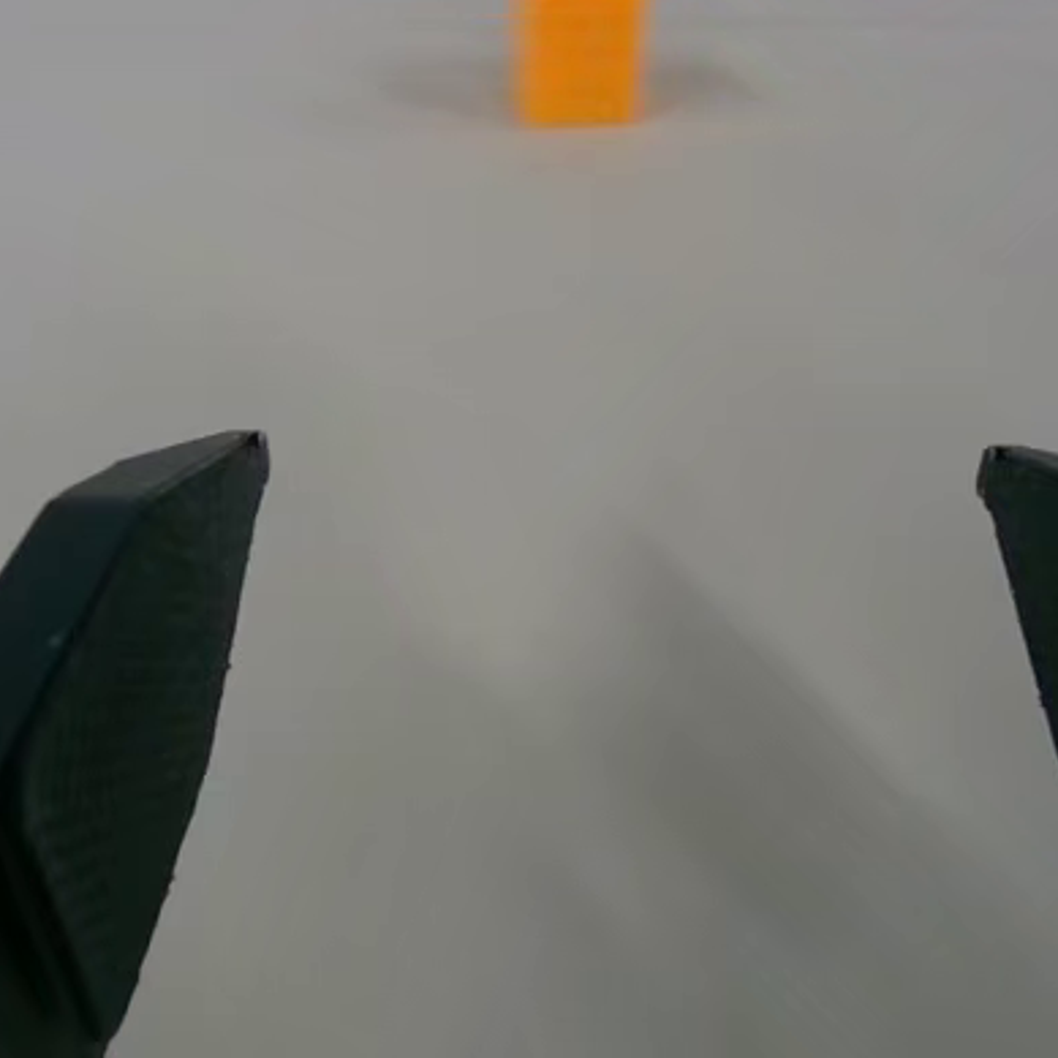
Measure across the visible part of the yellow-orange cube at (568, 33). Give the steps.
True size: about 3.5 cm
Edge pixels: (512, 33), (643, 33)
Apparent size = 643 - 512 = 131 px
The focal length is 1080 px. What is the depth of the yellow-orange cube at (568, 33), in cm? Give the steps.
Distance = focal length * true size / apparent size = 1080 * 3.5 / 131 = 28.9 cm
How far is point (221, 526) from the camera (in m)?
0.090
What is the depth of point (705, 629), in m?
0.149
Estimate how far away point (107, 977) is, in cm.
6.7
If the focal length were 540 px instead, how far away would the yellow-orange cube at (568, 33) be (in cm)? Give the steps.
Distance = focal length * true size / apparent size = 540 * 3.5 / 131 = 14.4 cm
